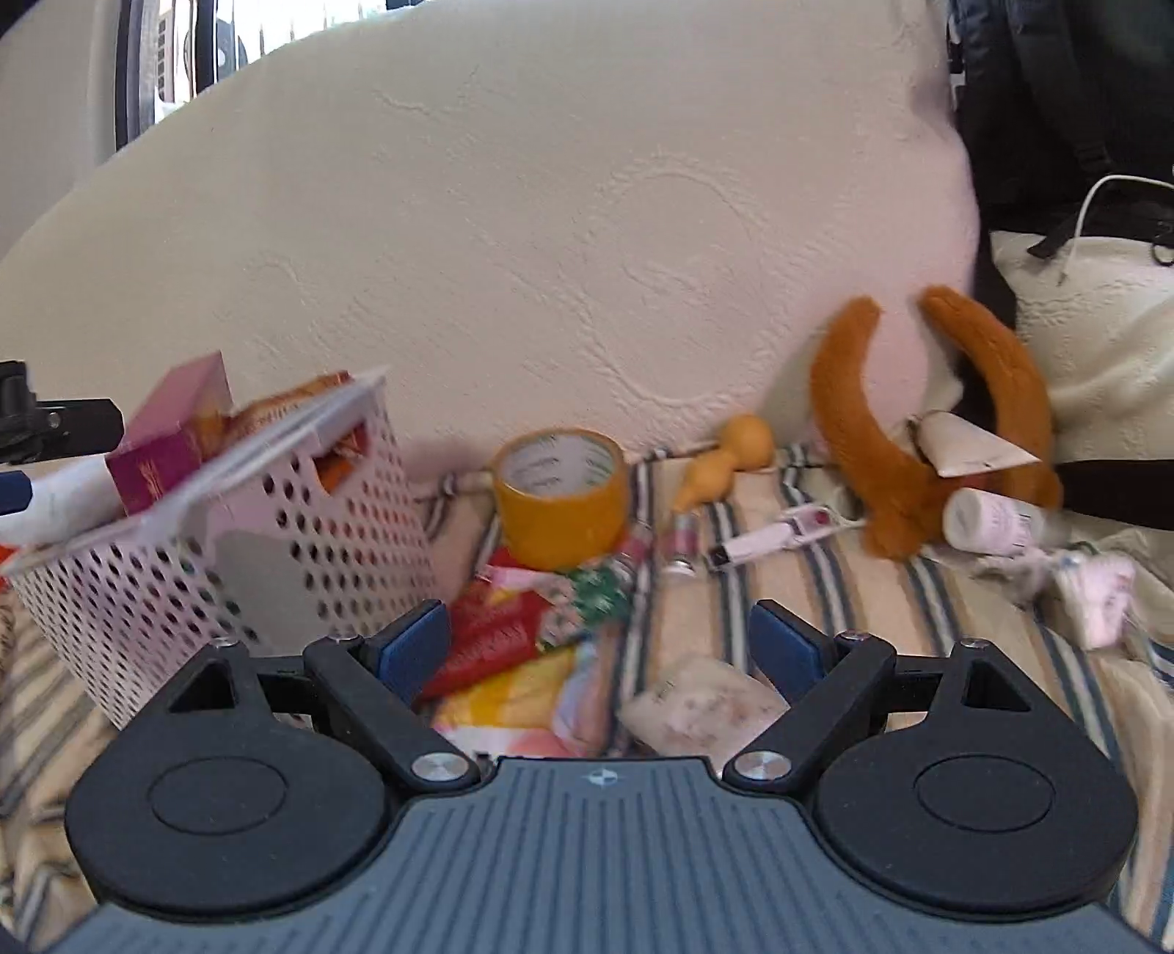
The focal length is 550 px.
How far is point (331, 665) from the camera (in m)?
0.078
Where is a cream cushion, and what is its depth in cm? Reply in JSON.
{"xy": [587, 219], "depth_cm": 37.0}
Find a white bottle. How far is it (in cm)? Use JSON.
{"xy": [990, 521], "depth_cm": 23.1}
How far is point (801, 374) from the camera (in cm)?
38.1
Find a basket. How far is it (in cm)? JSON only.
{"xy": [243, 557], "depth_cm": 18.2}
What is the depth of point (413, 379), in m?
0.424
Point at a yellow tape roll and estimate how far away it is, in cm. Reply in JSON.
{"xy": [560, 500], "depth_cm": 32.9}
